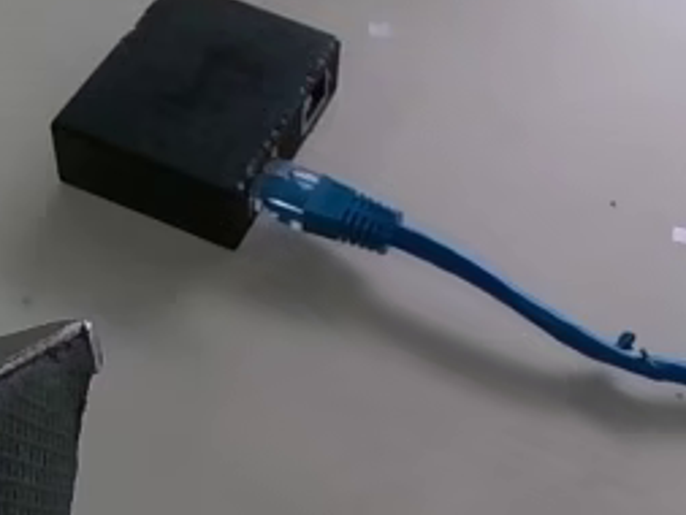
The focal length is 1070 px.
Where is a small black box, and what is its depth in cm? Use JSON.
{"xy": [215, 88], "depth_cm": 24.2}
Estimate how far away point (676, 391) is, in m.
0.23
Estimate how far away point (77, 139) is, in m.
0.23
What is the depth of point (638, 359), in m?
0.23
